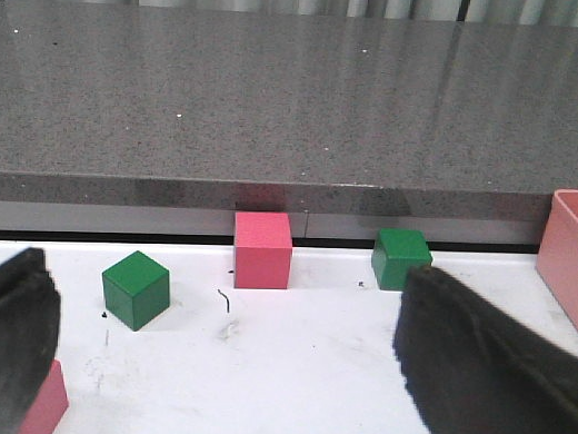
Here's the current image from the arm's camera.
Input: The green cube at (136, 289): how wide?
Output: 74 mm
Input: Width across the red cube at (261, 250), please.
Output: 59 mm
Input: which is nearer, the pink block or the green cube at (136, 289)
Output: the pink block
